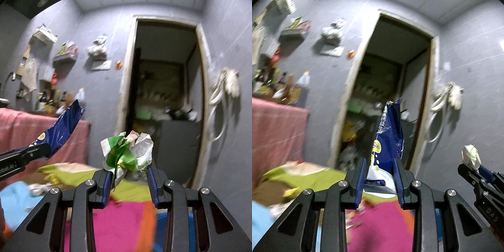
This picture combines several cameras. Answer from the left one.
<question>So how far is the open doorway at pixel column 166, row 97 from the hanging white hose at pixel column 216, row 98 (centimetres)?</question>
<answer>145.4 cm.</answer>
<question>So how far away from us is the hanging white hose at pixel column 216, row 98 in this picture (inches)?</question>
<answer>25.3 in.</answer>
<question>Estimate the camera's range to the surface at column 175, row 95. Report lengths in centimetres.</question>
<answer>201.5 cm.</answer>
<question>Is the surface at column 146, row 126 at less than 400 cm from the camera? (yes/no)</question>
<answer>Yes.</answer>
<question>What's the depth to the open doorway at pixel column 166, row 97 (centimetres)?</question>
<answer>205.6 cm.</answer>
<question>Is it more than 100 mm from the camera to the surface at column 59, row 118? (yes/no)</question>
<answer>Yes.</answer>
